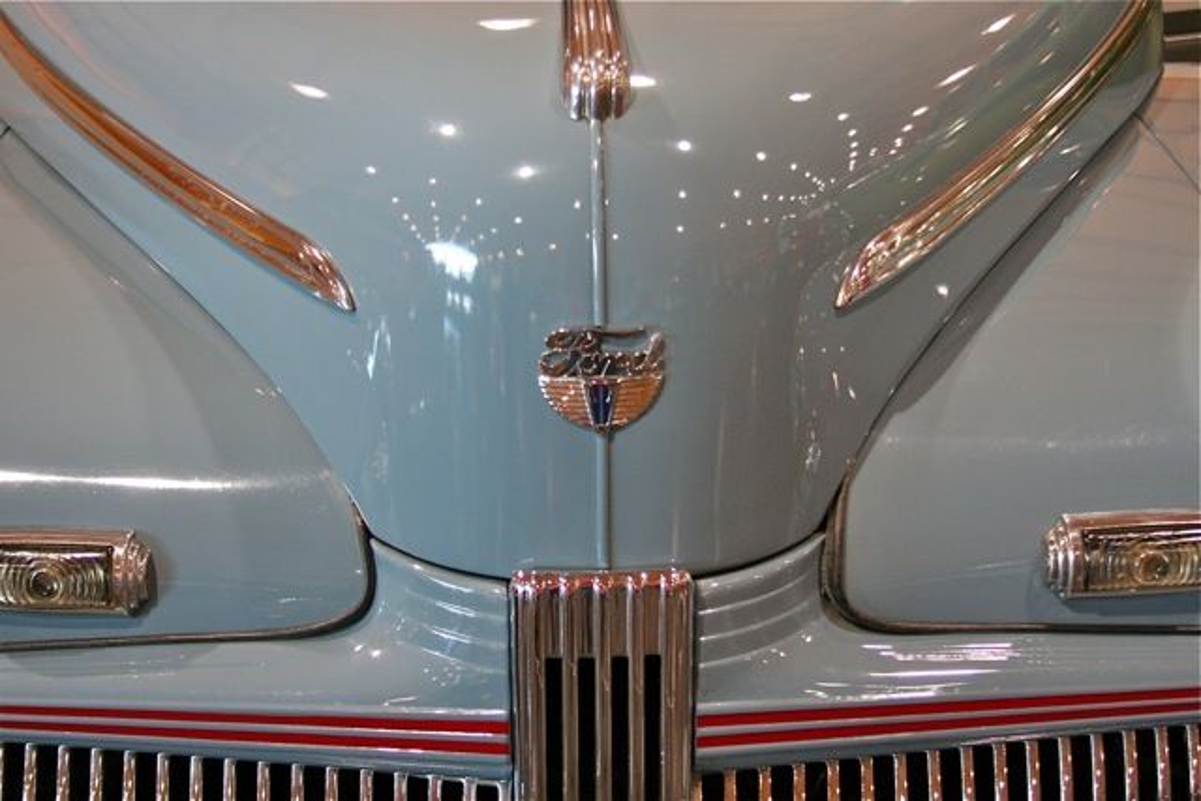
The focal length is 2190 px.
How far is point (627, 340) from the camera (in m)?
1.585
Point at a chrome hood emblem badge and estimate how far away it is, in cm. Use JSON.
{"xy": [601, 376], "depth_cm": 157.8}
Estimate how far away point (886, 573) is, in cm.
163.9
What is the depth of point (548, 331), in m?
1.588
